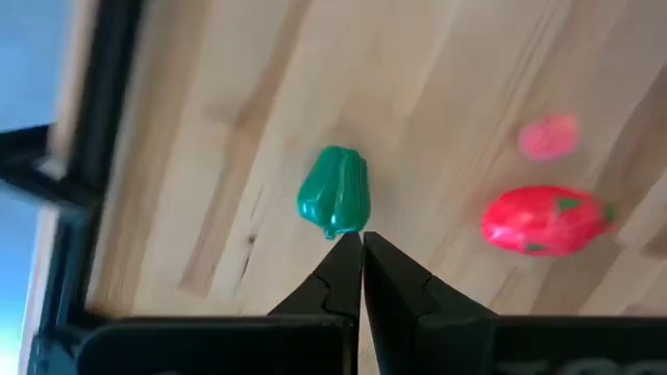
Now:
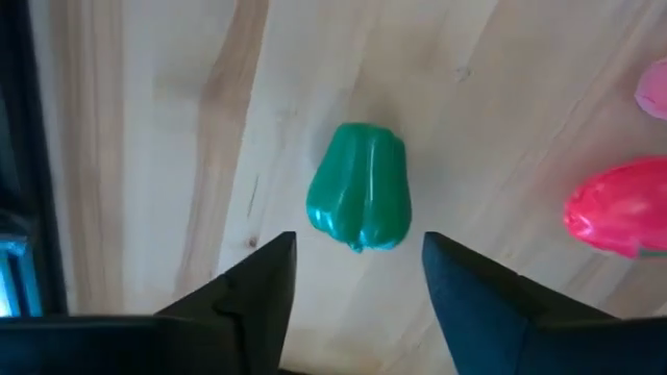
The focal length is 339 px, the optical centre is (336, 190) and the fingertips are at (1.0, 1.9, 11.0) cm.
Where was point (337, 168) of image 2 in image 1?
[319, 175]
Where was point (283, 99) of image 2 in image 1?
[289, 130]
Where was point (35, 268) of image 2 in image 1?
[81, 242]
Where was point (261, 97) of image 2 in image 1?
[273, 129]
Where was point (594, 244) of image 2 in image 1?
[502, 246]
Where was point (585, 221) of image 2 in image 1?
[493, 228]
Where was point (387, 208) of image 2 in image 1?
[351, 204]
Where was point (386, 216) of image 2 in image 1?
[350, 209]
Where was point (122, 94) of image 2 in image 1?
[180, 116]
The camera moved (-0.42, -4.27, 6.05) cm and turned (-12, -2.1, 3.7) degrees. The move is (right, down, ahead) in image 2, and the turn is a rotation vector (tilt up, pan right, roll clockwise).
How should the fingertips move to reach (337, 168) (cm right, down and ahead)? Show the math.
Same point in image 1: (319, 175)
Lens distortion: small
Corrected for the turn = (319, 175) rotated by (12, 2.1, -3.7) degrees = (328, 103)
Shift in y = 103 - 168 = -65 px
Pixels from centre = 103 - 190 = -87 px
Depth = (focal length · move down - pixels from centre · move ahead) / shift = (339 · (-4.27) - (-87) · 6.05) / (-65) = (-1447.53 - (-526.35)) / (-65) = -921.18 / (-65) = 14.2 cm
Right of the camera = (x - centre x) · depth / focal length = (337 - 336) · 14.2 / 339 = 0.0 cm
Down from the camera = (y - centre y) · depth / focal length = (168 - 190) · 14.2 / 339 = -0.9 cm
From the fingertips = (right, down, depth) - fingertips = (0.0, -0.9, 14.2) - (1.0, 1.9, 11.0) = (-1.0, -2.8, 3.2) cm
Between the fingers? no
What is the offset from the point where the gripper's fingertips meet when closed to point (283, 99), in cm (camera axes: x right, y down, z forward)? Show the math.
Same point in image 1: (289, 130)
Lens distortion: small
Corrected for the turn = (289, 130) rotated by (12, 2.1, -3.7) degrees = (293, 56)
Shift in y = 56 - 99 = -43 px
Pixels from centre = 56 - 190 = -134 px
Depth = (focal length · move down - pixels from centre · move ahead) / shift = (339 · (-4.27) - (-134) · 6.05) / (-43) = (-1447.53 - (-810.7)) / (-43) = -636.83 / (-43) = 14.8 cm
Right of the camera = (x - centre x) · depth / focal length = (283 - 336) · 14.8 / 339 = -2.3 cm
Down from the camera = (y - centre y) · depth / focal length = (99 - 190) · 14.8 / 339 = -4.0 cm
From the fingertips = (right, down, depth) - fingertips = (-2.3, -4.0, 14.8) - (1.0, 1.9, 11.0) = (-3.3, -5.9, 3.8) cm
Between the fingers? no
